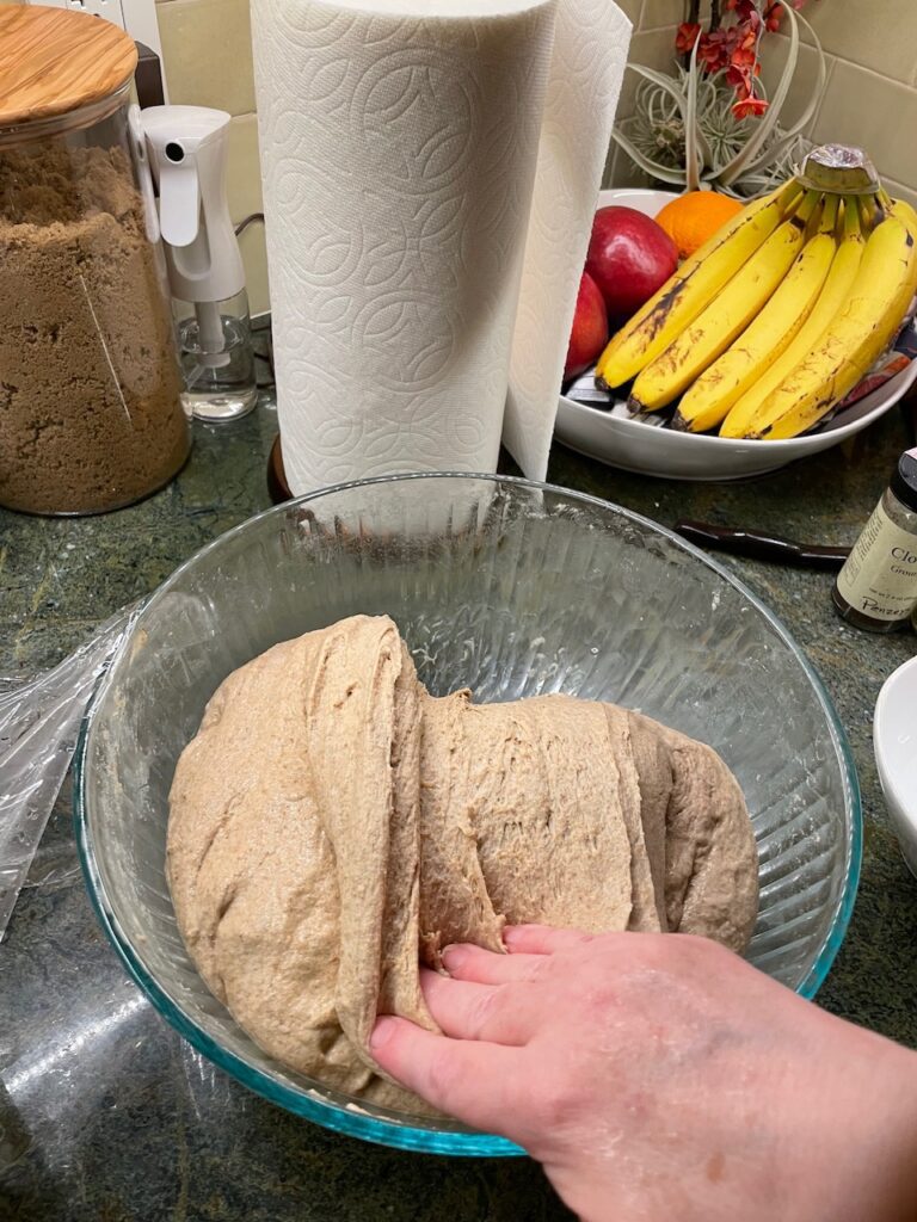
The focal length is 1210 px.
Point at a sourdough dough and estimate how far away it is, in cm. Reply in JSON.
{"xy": [422, 841], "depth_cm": 48.6}
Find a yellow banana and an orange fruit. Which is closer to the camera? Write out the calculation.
Yellow banana: at (808, 327), depth ≈ 75.1 cm
Orange fruit: at (696, 217), depth ≈ 85.5 cm
Comparison: 75.1 < 85.5
Closer: yellow banana
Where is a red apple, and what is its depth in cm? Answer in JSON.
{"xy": [628, 259], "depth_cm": 78.0}
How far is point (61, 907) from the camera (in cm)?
54.7
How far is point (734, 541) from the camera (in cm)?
71.1
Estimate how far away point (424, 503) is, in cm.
61.6
